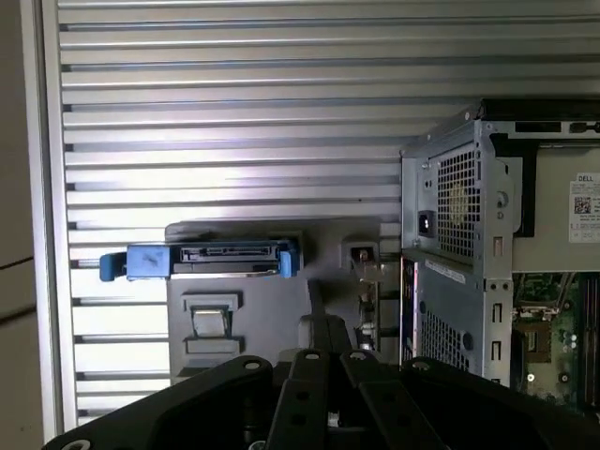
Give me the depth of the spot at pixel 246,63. roughly 14.5 inches
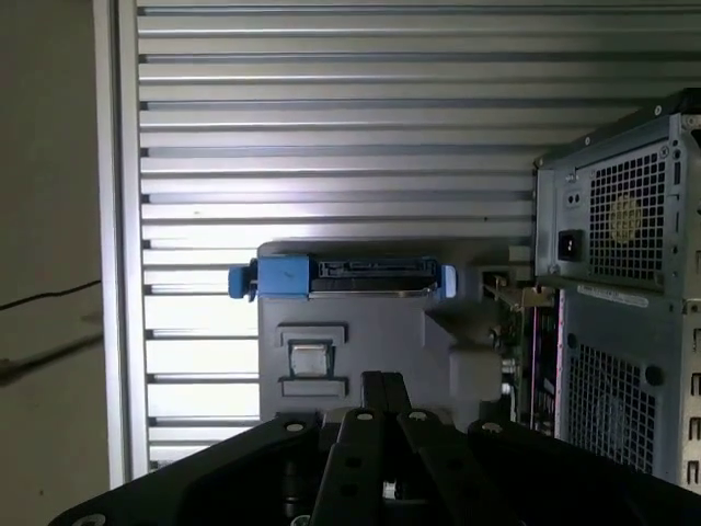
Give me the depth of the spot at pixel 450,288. roughly 8.4 inches
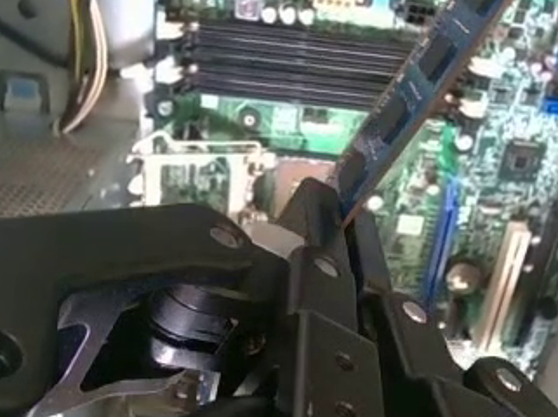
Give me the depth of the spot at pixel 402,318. roughly 4.7 inches
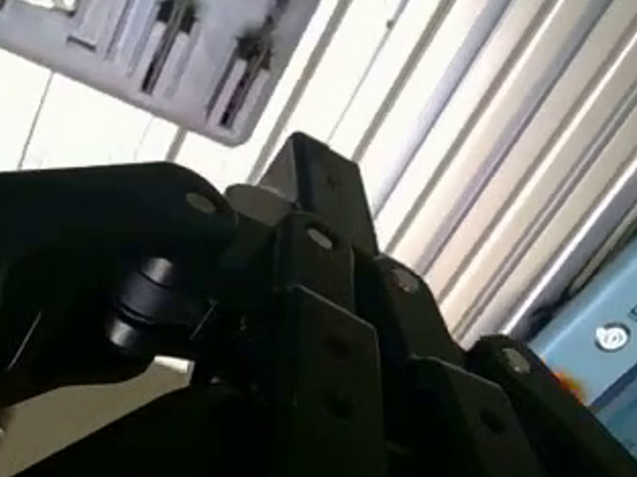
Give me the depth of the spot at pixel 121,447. roughly 3.0 inches
